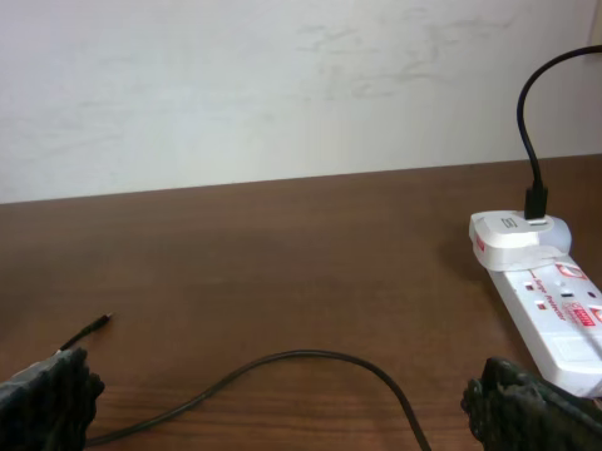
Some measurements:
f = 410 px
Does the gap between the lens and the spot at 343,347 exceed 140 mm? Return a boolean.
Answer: True
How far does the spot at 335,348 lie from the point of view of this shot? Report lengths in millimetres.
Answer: Around 325 mm.
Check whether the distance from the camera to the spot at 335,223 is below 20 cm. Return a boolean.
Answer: False
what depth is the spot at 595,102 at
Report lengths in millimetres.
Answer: Around 558 mm.
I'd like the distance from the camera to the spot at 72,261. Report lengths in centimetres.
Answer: Around 48.9 cm.
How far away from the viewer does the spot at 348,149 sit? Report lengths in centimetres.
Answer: Around 60.8 cm.
